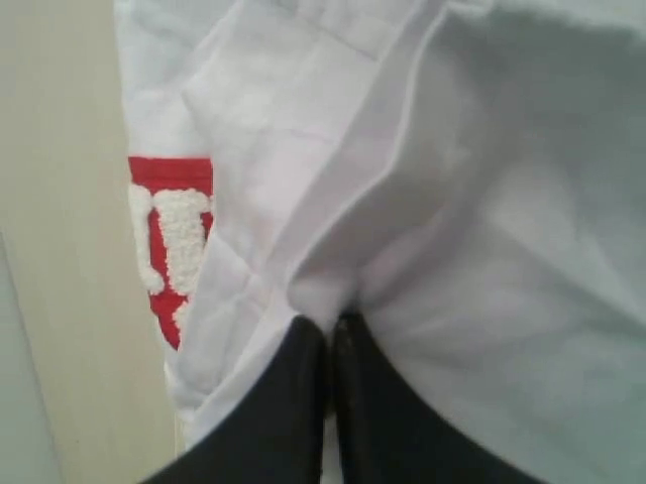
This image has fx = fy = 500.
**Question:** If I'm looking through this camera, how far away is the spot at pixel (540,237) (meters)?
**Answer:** 0.132

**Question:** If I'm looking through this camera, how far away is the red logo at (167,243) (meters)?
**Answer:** 0.201

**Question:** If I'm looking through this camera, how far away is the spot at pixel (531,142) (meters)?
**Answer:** 0.132

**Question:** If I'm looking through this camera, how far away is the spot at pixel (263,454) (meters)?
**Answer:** 0.065

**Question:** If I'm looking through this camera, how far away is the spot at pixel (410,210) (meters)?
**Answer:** 0.137

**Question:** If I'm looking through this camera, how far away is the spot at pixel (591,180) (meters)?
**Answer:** 0.129

